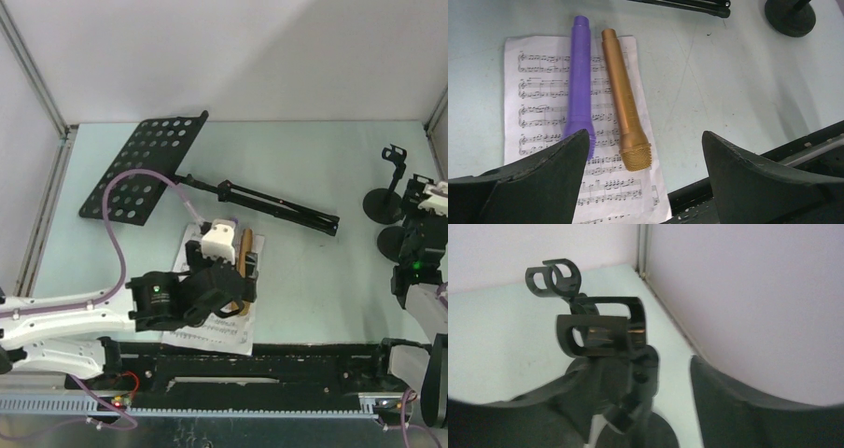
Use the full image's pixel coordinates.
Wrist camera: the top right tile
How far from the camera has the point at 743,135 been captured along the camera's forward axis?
370 mm

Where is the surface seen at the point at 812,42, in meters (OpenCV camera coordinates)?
(0.370, -0.158, 0.444)

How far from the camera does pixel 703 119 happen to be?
361 millimetres

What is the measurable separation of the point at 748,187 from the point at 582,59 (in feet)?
0.957

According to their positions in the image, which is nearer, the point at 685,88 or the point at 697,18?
the point at 685,88

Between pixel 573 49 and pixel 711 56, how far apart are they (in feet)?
0.832

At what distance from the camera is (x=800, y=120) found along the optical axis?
39.9 cm

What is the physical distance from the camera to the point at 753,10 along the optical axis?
16.94 inches

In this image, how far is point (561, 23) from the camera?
346 mm

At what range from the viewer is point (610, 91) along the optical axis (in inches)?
13.29

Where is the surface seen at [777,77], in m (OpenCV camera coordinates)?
(0.269, -0.072, 0.408)

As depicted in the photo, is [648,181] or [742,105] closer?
[648,181]

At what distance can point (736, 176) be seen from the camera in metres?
0.094

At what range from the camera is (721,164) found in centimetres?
11.4

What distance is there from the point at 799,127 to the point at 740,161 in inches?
15.84

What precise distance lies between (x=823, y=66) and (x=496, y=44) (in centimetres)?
64.0
